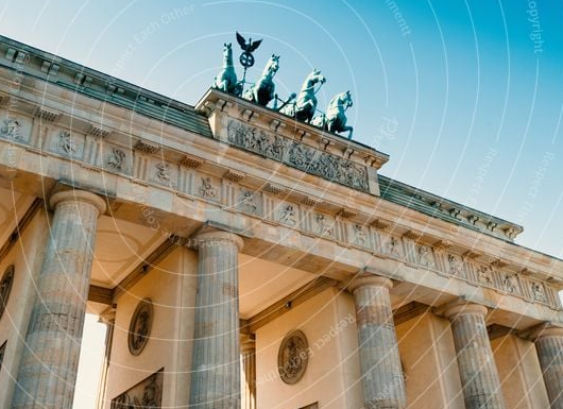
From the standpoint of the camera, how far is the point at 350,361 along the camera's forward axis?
21.0m

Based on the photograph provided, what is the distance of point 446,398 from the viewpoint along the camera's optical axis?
914 inches

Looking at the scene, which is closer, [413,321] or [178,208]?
[178,208]

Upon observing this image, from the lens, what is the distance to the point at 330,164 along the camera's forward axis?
74.7ft

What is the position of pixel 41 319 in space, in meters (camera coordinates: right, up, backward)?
(-5.77, -2.77, -14.60)

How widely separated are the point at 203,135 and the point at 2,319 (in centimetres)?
793

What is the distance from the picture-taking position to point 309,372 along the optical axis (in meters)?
22.4

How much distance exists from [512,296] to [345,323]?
8.15 metres

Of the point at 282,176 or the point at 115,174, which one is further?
the point at 282,176

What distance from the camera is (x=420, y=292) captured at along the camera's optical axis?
23.4m

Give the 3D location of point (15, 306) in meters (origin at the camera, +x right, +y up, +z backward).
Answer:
(-7.14, -2.75, -16.18)

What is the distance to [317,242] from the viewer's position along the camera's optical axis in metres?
20.7

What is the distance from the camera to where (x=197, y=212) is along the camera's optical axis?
18.3m

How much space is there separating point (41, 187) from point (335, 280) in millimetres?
10696

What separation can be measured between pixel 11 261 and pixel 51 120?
501 centimetres

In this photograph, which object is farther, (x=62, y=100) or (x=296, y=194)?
(x=296, y=194)

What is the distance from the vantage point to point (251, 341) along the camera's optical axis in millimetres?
25942

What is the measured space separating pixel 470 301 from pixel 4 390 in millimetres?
16661

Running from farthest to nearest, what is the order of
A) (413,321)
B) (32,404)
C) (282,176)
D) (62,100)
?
(413,321)
(282,176)
(62,100)
(32,404)

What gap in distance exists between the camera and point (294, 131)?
22.3m

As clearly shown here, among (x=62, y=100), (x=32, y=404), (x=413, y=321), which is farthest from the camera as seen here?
(x=413, y=321)

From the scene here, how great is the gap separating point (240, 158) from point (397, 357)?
27.0 feet

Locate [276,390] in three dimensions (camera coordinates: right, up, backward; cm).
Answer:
(-21, -702, -2389)
